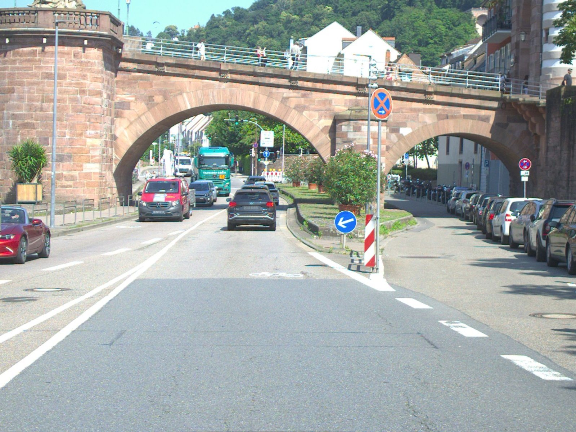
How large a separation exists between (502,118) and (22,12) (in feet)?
82.2

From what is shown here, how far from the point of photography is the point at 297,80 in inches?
2547

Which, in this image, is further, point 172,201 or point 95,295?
point 172,201

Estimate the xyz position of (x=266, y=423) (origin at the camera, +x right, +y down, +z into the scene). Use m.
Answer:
(-0.14, 1.36, 8.11)

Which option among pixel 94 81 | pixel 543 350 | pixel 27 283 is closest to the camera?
pixel 543 350

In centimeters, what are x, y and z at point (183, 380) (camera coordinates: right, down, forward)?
(-85, 133, 1002)

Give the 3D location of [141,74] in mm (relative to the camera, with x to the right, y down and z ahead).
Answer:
(-7753, -7419, 65103)

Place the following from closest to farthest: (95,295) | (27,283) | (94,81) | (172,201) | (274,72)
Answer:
(95,295) < (27,283) < (172,201) < (94,81) < (274,72)

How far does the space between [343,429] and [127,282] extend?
13.0 m

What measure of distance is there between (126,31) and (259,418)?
56528 millimetres

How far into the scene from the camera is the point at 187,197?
175 ft

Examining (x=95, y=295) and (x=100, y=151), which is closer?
(x=95, y=295)

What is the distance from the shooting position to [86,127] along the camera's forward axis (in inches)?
2369

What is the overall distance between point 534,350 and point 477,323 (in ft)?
8.78

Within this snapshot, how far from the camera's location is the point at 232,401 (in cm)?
893

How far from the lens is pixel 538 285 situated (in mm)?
20644

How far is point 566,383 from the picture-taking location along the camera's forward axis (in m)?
10.1

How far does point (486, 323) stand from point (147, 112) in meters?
51.9

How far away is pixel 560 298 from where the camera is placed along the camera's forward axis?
1819cm

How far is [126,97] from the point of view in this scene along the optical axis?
213ft

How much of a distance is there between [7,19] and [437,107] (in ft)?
73.3

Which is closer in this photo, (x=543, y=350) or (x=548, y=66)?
(x=543, y=350)

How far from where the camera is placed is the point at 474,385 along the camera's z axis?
984 centimetres
